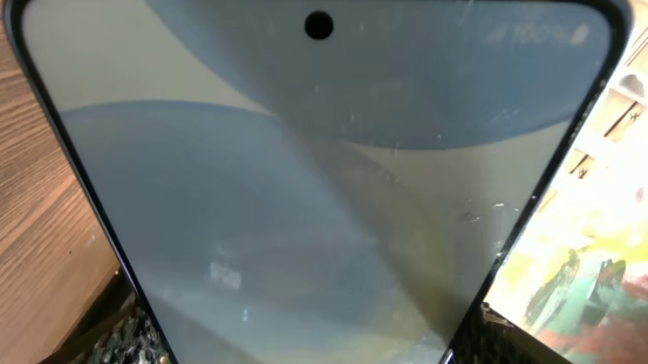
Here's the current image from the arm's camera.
Which of these two is further from the camera: pixel (24,103), pixel (448,203)?
pixel (24,103)
Distance of pixel (306,190) from the lens in metres?
around 0.06 m
Measure the straight-line distance from pixel (444,322) to pixel (573,290). (Unit: metres)
around 1.38 m
